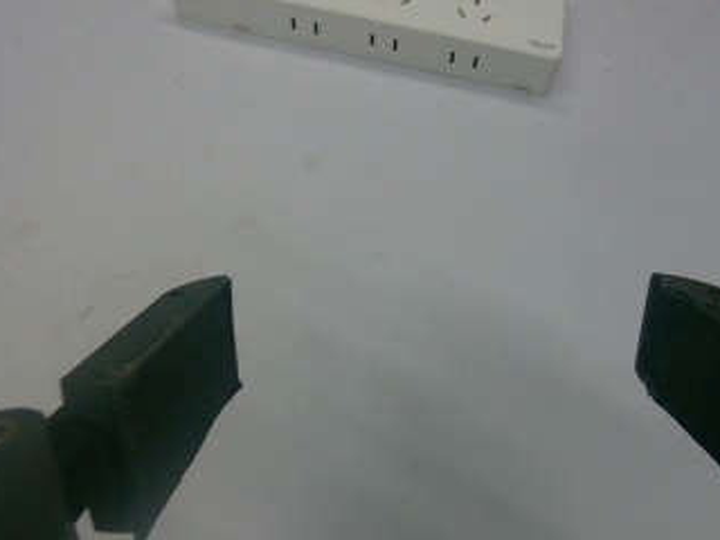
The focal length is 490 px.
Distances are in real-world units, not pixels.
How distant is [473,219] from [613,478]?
0.115m

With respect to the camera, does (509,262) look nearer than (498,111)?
Yes

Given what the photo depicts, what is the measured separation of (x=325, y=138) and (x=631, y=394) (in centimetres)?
17.4

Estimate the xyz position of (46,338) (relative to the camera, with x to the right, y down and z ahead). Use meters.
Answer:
(-0.114, 0.025, 0.185)

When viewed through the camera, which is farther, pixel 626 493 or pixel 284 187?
pixel 284 187

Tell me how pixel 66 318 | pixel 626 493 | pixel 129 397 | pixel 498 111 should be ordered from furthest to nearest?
pixel 498 111
pixel 66 318
pixel 626 493
pixel 129 397

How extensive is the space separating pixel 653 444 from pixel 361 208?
0.482 feet

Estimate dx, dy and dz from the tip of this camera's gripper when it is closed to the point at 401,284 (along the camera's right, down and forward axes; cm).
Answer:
(0.1, 0.0, 8.8)

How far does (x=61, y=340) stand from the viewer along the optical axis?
0.185m

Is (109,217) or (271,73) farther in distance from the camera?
(271,73)

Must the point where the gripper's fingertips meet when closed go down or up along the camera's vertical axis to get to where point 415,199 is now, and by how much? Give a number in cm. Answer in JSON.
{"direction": "up", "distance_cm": 3.9}

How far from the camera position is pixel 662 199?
0.226 m

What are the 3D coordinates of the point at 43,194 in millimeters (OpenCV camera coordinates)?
(-135, -32, 218)

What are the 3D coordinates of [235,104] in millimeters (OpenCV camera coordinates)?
(-62, -83, 249)

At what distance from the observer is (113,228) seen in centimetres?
21.0

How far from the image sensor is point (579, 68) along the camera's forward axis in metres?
0.273

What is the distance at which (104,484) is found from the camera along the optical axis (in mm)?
65

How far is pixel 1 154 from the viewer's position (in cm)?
22.9

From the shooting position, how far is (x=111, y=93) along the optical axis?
0.251 m

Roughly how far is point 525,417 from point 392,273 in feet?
0.246

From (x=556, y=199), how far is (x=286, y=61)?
0.524ft

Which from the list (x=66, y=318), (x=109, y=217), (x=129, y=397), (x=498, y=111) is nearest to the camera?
(x=129, y=397)

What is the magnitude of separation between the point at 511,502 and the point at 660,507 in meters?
0.051

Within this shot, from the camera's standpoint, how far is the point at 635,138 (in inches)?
9.69

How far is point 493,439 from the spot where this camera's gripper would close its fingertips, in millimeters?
84

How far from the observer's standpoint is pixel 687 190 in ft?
0.753

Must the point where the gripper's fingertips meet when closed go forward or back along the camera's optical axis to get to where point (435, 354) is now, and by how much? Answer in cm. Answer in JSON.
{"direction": "forward", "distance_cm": 7.3}
